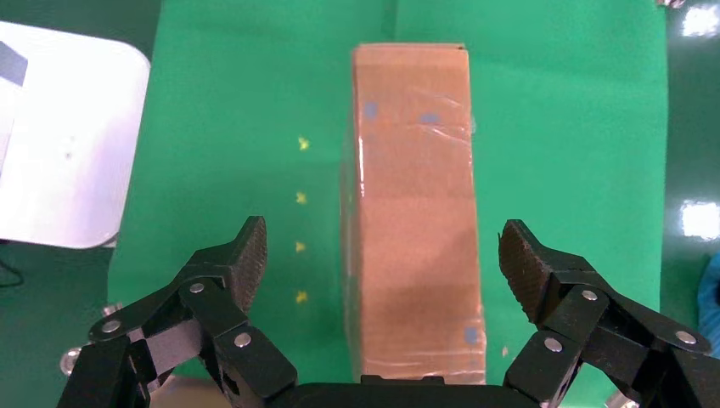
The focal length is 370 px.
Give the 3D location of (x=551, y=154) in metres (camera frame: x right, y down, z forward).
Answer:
(0.150, -0.043, 0.292)

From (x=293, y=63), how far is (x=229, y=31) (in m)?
0.057

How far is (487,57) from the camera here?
29.9 centimetres

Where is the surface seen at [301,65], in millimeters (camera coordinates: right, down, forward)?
(-47, -111, 289)

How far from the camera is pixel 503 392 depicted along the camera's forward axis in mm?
70

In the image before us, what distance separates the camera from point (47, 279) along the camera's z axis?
0.287 metres

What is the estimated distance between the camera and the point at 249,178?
0.911 feet

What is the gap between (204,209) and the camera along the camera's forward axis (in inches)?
10.81

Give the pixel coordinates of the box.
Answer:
(417, 161)

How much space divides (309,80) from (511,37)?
0.169 m

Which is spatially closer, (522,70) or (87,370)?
(87,370)

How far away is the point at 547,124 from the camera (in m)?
0.294

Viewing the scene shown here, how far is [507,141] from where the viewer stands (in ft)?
0.956

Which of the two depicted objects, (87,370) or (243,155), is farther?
(243,155)

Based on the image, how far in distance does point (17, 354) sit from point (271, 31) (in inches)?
12.46

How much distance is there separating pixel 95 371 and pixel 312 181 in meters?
0.212

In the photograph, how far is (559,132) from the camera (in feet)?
0.965
